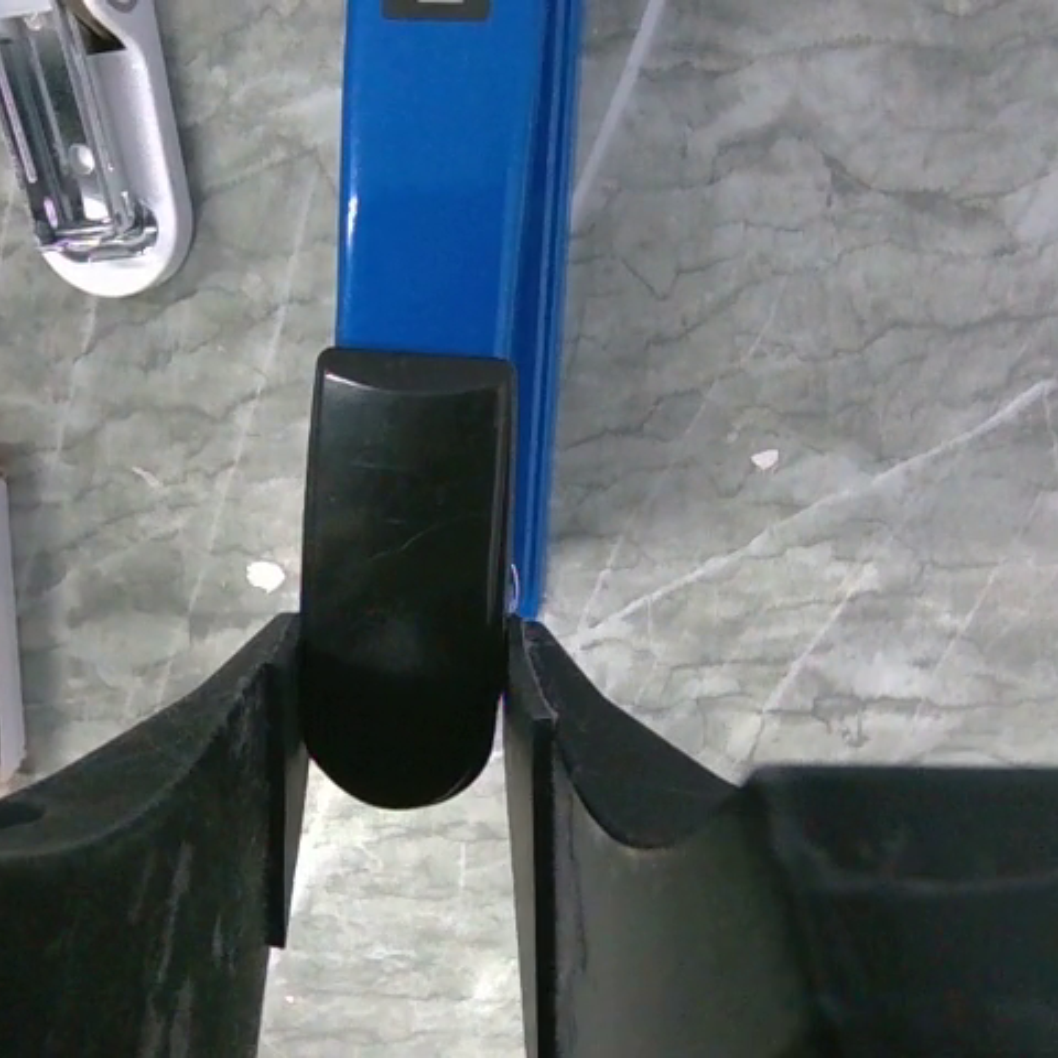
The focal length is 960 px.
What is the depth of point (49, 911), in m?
0.052
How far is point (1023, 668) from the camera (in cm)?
17.6
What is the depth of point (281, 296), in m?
0.171
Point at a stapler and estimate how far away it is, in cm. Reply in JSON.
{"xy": [71, 54], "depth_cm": 14.6}
